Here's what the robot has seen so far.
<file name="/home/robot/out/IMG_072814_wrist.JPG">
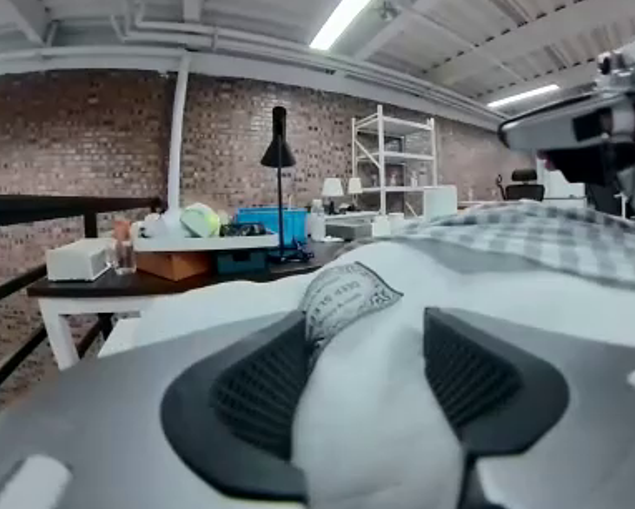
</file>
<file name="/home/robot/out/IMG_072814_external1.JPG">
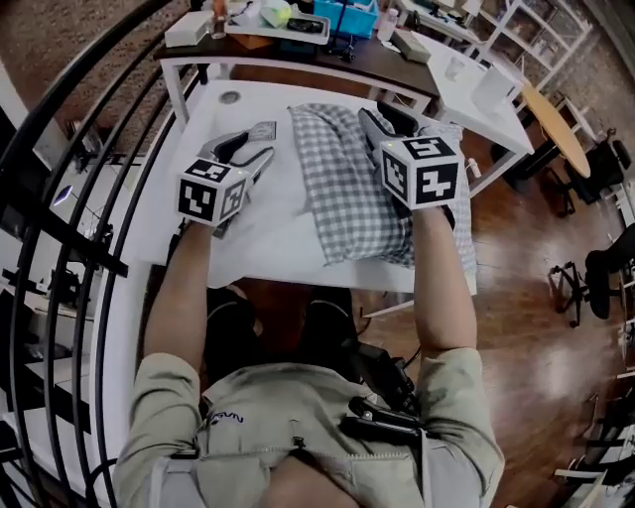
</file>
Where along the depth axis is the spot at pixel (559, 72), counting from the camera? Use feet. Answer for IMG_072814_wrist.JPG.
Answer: ~6.9 ft.
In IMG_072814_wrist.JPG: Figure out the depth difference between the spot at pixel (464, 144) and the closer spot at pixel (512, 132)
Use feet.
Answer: ~12.0 ft.
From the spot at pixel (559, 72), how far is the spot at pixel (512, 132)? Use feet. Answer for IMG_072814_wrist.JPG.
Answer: ~15.8 ft.
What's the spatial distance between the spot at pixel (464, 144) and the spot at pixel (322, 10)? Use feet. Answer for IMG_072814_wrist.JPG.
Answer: ~11.2 ft.
